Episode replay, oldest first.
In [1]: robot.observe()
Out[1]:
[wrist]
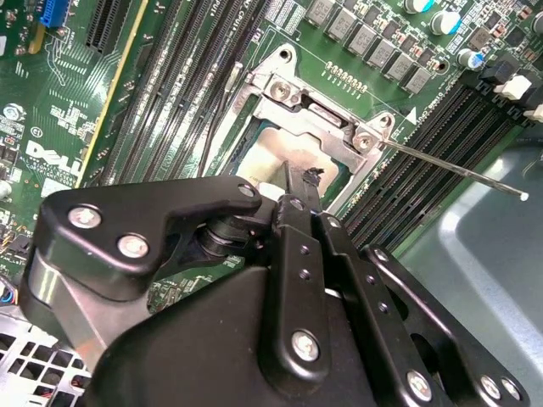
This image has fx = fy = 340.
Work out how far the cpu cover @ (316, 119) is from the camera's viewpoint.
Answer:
152 mm
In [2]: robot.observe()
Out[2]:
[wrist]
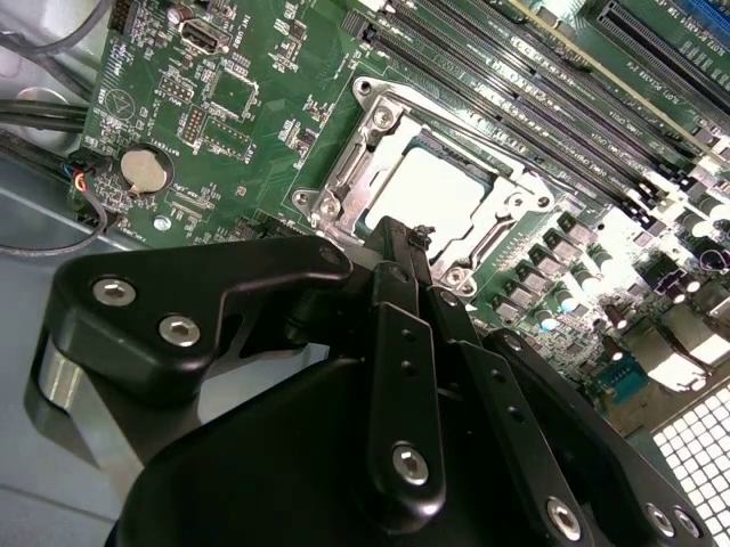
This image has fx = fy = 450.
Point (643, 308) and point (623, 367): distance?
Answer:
38 mm
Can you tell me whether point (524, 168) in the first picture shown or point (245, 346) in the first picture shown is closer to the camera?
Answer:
point (245, 346) in the first picture shown
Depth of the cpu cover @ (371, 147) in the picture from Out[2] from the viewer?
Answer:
190 mm
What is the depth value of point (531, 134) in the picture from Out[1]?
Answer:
162 mm
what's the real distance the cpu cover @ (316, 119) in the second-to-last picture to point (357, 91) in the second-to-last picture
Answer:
22 mm
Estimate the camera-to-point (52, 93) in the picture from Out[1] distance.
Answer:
147 mm
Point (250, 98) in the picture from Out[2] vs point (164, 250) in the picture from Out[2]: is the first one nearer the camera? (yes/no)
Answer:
no
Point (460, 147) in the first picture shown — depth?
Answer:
163 mm
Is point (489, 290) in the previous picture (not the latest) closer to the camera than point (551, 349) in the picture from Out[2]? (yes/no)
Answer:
yes
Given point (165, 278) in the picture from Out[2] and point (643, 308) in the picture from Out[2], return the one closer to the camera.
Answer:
point (165, 278) in the picture from Out[2]
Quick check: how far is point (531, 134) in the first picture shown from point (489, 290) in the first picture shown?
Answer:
79 mm
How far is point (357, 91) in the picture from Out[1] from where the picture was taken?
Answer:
151 mm
